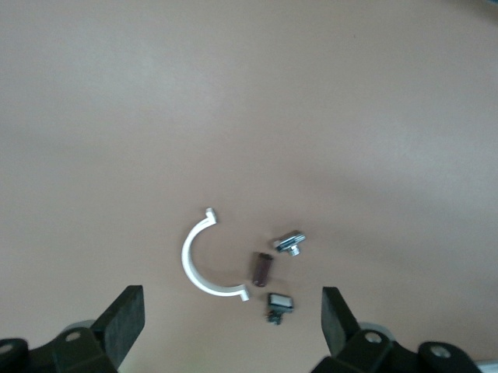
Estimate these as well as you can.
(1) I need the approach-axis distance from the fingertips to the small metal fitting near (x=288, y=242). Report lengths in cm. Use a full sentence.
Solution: The approach depth from the fingertips to the small metal fitting near (x=288, y=242) is about 41.0cm.
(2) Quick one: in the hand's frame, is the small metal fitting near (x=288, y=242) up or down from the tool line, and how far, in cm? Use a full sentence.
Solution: In gripper coordinates, the vertical correction needed to align with the small metal fitting near (x=288, y=242) is 7.6cm down.
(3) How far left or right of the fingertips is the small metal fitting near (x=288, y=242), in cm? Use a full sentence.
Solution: The left/right gap between the gripper fingers and the small metal fitting near (x=288, y=242) measures 8.0cm to the right.
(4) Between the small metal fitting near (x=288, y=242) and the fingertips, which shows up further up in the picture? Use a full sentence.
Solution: The small metal fitting near (x=288, y=242) is further up in the picture.
